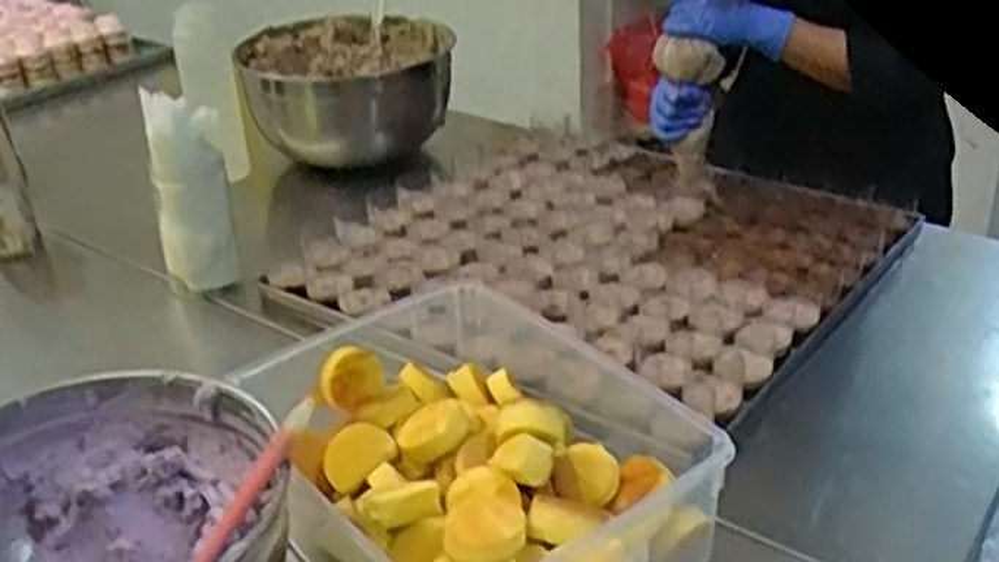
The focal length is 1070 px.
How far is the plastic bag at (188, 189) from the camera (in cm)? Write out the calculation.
Edge pixels: (176, 97), (203, 292)
Physical span ≈ 23.2 cm
Span in the image = √((203 − 176)² + (292 − 97)²) = 197 px
Distance from the camera = focal length × physical span ÷ span in the image = 1070 × 23.2 ÷ 197 = 126.0 cm
